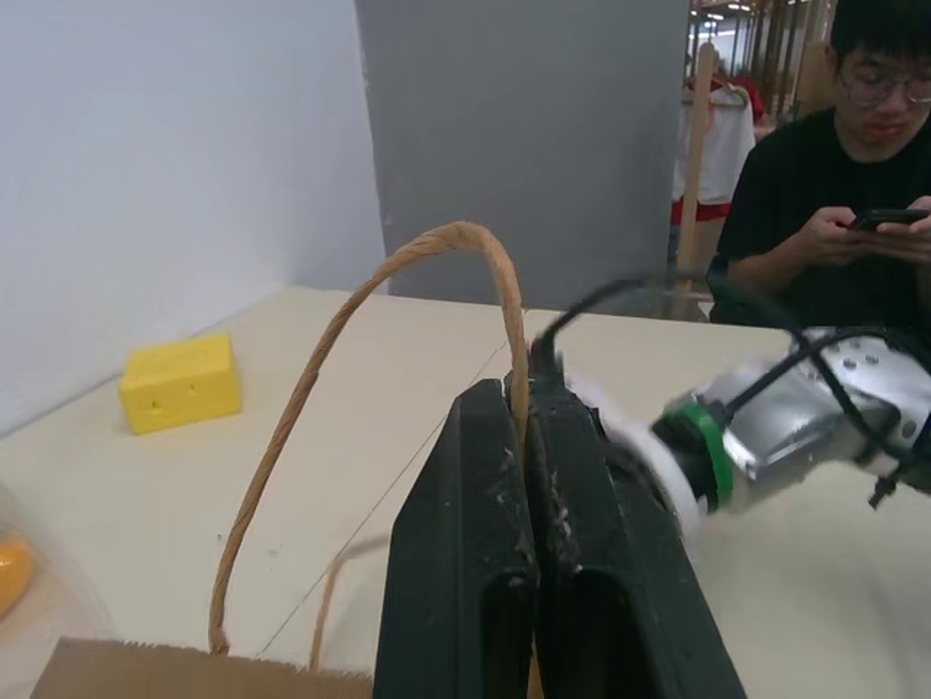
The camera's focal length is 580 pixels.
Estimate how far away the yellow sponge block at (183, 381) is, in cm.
53.1
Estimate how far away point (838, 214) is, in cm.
84.7
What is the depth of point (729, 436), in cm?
26.6
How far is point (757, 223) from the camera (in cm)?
92.4
